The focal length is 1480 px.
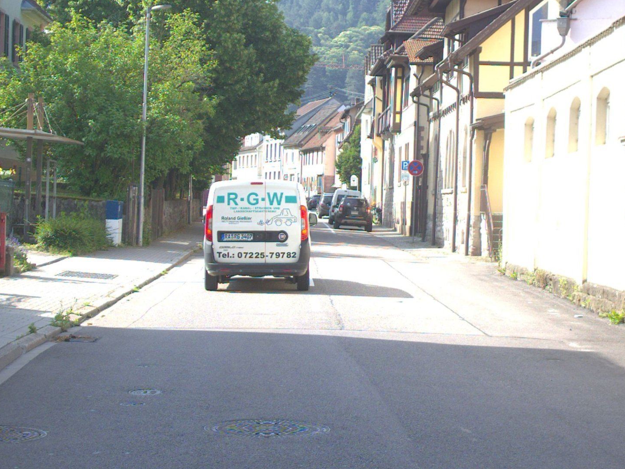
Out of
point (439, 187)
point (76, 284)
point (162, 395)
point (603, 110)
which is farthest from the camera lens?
point (439, 187)

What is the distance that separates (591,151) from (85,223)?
1399 centimetres

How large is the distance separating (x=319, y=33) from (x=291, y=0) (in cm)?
203

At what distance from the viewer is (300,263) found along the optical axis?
23.8 metres

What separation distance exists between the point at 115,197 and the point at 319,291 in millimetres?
16892

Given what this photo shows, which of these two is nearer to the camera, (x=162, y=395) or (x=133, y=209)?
(x=162, y=395)

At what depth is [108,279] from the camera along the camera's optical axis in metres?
25.4

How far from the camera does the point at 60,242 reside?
3395cm

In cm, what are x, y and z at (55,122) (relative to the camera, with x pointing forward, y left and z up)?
(3730, 646, 279)

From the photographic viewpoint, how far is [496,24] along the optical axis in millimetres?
43408

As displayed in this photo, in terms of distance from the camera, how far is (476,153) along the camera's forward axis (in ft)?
148

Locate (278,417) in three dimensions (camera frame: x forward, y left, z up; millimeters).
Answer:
(10562, 241, -1290)

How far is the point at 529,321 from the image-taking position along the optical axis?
64.9ft

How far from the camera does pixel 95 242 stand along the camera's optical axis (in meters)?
34.1

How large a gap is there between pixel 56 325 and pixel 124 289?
270 inches

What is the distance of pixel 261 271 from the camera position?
23732 millimetres

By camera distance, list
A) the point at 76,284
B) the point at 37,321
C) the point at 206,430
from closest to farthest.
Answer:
1. the point at 206,430
2. the point at 37,321
3. the point at 76,284

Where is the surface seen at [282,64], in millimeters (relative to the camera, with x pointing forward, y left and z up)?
(56025, 1141, 6356)

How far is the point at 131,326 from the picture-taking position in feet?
57.7

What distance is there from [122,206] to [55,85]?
537 cm

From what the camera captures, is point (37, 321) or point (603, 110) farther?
point (603, 110)

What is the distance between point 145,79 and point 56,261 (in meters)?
14.2
